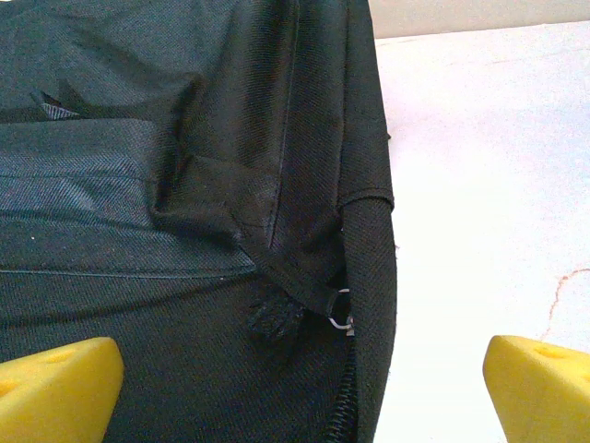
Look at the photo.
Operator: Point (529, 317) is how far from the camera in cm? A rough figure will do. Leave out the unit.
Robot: 16
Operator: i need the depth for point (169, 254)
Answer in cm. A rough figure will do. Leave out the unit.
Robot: 17
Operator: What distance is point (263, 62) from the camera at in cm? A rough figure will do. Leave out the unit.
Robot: 18
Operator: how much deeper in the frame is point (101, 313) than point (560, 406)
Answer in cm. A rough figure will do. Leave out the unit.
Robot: 10
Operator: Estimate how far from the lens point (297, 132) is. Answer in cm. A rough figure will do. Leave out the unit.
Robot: 17
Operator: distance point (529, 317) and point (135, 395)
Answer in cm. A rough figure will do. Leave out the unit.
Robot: 17
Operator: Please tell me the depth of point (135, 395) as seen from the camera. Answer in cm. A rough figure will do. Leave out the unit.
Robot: 14
